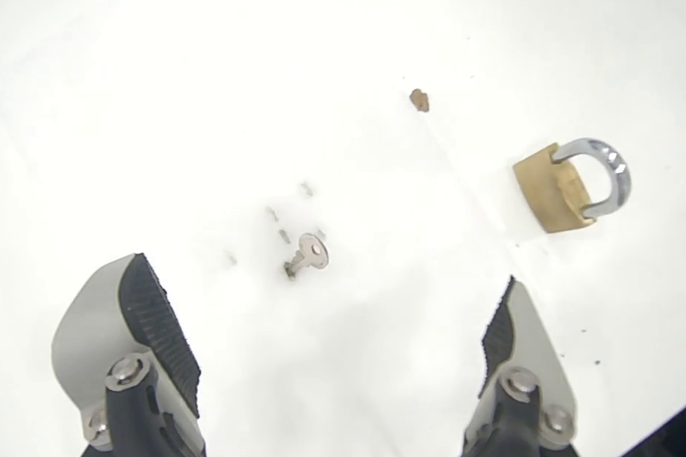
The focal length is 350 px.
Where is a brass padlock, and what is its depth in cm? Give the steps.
Position in the image: (552, 186)
Endpoints: (556, 143), (595, 219)
Span in the image = √((595 − 556)² + (219 − 143)²) = 85 px
Real span ≈ 4.1 cm
Depth = focal length × real span ÷ span in the image = 350 × 4.1 ÷ 85 = 16.9 cm
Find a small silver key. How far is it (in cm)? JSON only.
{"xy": [313, 254], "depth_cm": 18.9}
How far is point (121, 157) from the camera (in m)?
0.192
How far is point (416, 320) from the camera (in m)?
0.196
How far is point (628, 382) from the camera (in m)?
0.202
